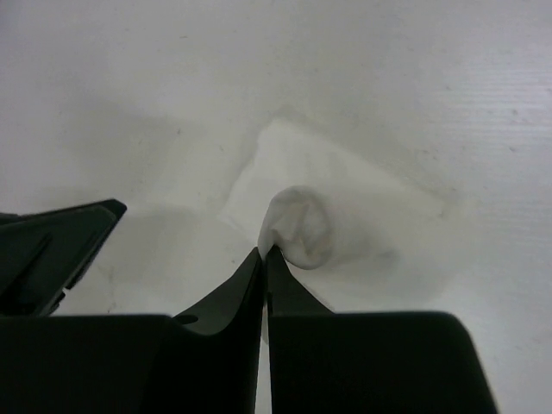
<question>Determine whether point [417, 295] is positioned at a distance of less than 300 millimetres from the camera.</question>
<answer>Yes</answer>
<question>Estimate depth: point [333, 53]. Answer in mm. Just the number.</question>
<answer>254</answer>
<question>How far away from the viewer does point [489, 26] sit (mm)? Just the number.</question>
<answer>209</answer>
